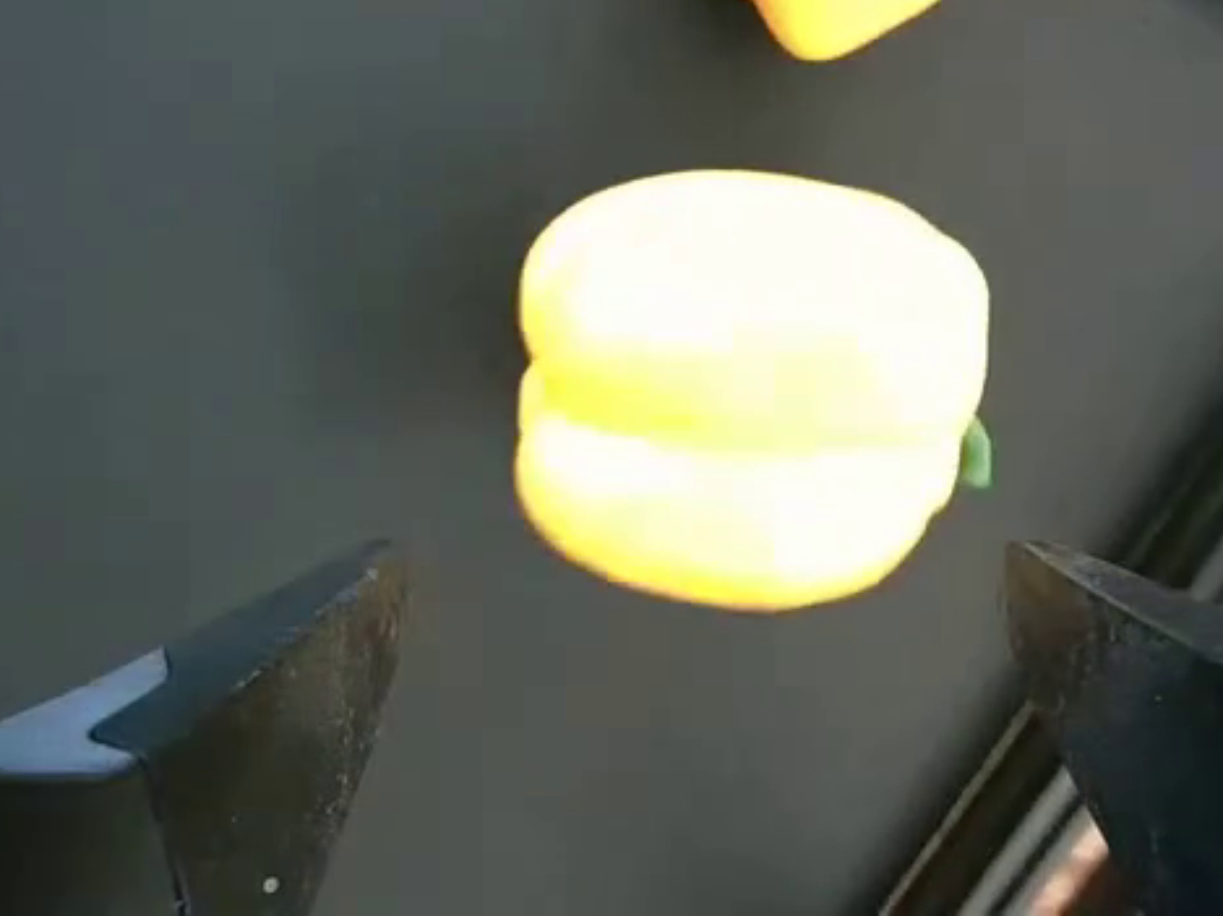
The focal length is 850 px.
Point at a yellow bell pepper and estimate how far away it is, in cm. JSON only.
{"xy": [757, 304], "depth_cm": 11.6}
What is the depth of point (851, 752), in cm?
23.8
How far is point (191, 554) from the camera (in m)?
0.20
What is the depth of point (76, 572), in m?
0.20
